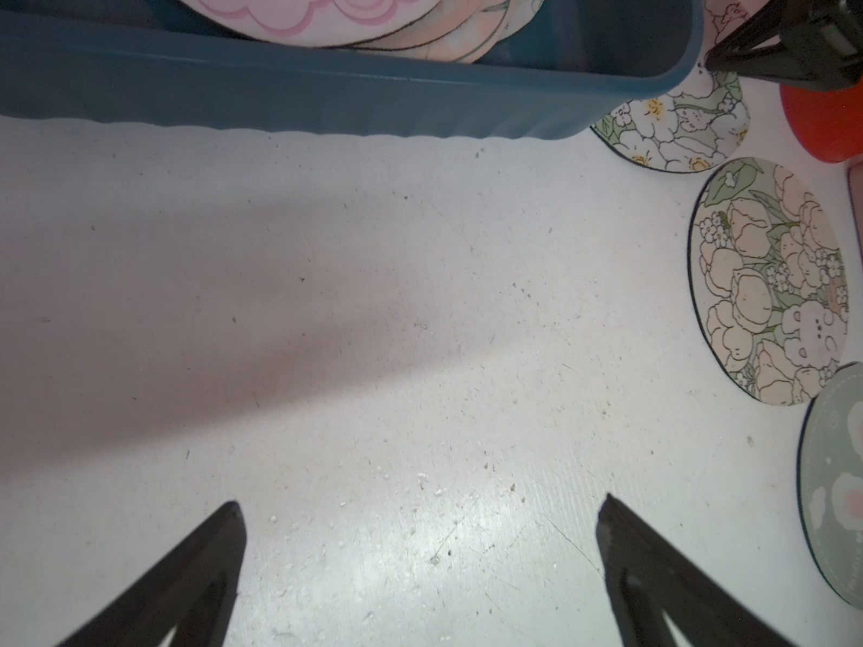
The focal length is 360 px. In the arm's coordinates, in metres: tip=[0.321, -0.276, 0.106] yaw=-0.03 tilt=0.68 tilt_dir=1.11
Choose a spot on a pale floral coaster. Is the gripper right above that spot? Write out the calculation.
Pale floral coaster: pixel (766, 261)
Going straight down, the gripper lands at: (359, 451)
Gap right in the picture ≈ 0.312 m
Gap up in the picture ≈ 0.115 m
Picture right, in the arm's axes = (cos(yaw), sin(yaw)) = (cos(-0.03), sin(-0.03)) = (1.000, -0.030)
Picture up, in the arm's axes = (-sin(yaw), cos(yaw)) = (0.030, 1.000)
Move = gap right × picture right + gap up × picture up = 0.312 × (1.000, -0.030) + 0.115 × (0.030, 1.000) = (0.315, 0.106) m
Goal = tip + move = (0.321, -0.276) + (0.315, 0.106) = (0.636, -0.170) m
Distance to move = √(0.315² + 0.106²) = 0.332 m
Lined up (within 0.02 m)? 0.332 ≥ 0.02, so no
